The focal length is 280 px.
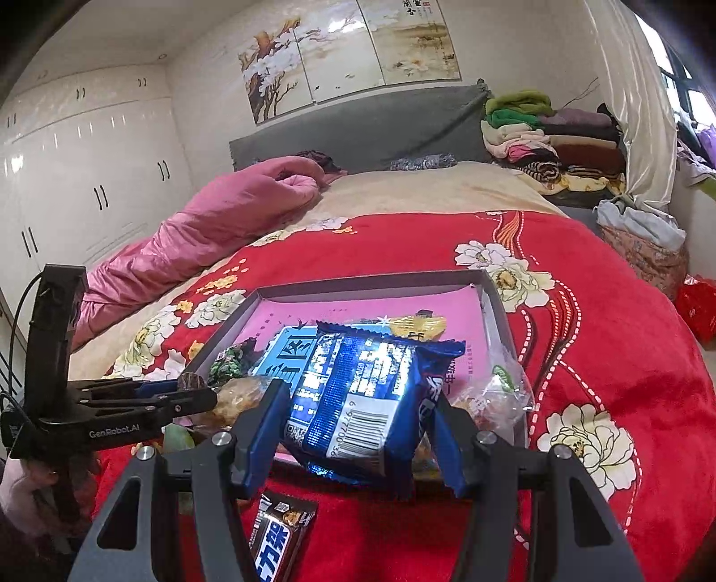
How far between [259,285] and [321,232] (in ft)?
0.742

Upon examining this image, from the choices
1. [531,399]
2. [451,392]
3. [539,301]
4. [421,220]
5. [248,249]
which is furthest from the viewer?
[248,249]

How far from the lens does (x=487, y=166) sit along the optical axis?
1.273 metres

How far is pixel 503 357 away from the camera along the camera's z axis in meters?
0.143

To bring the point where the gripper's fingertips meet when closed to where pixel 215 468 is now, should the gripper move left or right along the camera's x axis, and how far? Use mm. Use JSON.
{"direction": "left", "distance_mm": 40}

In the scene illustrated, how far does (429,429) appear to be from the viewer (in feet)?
0.327

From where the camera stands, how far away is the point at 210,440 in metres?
0.072

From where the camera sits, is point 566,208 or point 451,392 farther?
point 566,208

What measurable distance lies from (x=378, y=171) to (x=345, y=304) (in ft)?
5.879

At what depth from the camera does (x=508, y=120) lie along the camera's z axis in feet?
3.695

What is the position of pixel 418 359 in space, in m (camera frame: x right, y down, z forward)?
(0.024, 0.018, 0.103)

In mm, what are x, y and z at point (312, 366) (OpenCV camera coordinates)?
(-18, 22, 114)

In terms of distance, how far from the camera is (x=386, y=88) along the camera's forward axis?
1608 mm

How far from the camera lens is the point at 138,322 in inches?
20.59

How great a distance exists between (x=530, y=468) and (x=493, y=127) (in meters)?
1.921

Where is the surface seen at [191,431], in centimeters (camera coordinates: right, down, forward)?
(-13.2, 9.5, 17.8)

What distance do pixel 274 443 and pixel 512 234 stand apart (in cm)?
50.2

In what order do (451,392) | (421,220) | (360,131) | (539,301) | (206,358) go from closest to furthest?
1. (451,392)
2. (539,301)
3. (206,358)
4. (421,220)
5. (360,131)

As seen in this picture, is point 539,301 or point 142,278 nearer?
point 539,301

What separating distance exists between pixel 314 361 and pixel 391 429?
1.72 inches

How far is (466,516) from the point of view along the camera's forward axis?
4.69 inches

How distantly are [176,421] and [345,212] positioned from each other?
72.3cm

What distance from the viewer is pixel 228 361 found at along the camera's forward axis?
0.251 meters

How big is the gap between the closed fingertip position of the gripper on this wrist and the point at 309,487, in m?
0.090

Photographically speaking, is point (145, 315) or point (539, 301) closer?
point (539, 301)

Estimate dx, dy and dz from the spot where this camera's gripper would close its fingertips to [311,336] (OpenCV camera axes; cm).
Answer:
(-4.9, -1.1, 17.2)

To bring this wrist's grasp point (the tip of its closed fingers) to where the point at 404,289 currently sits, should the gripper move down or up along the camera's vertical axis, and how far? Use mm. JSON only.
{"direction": "up", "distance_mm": 64}
